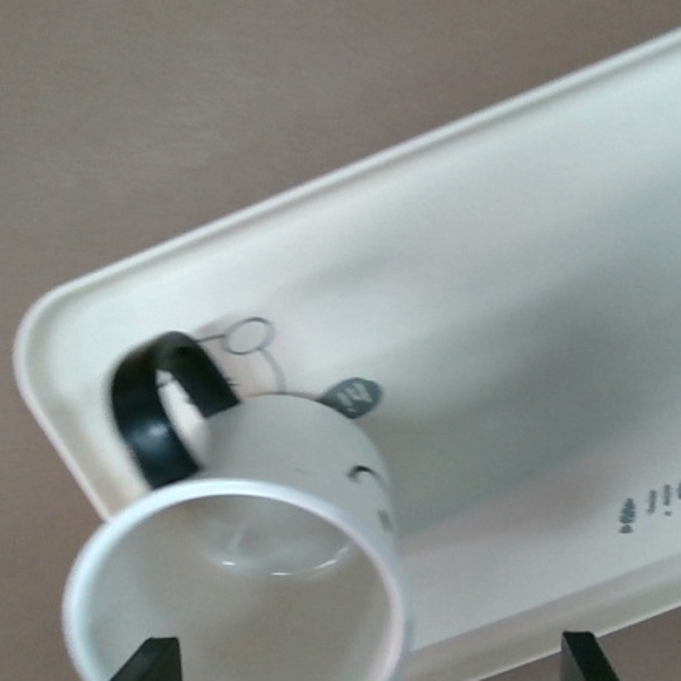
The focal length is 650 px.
To grasp the black loop handle, the jaws have to slide left.
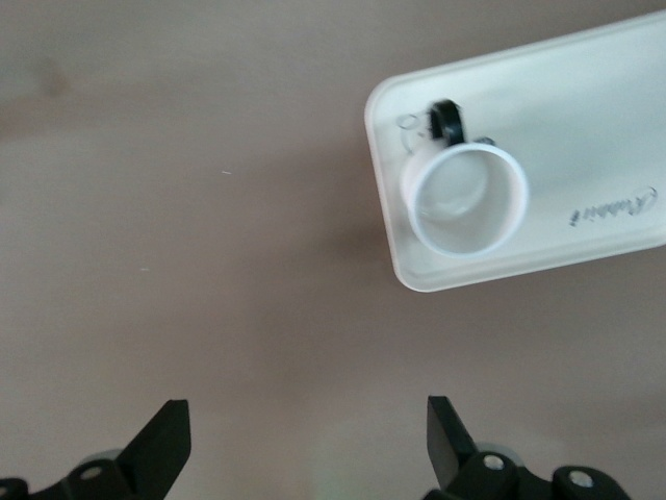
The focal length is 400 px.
To grasp the small white ceramic mug, the jaws have to slide right.
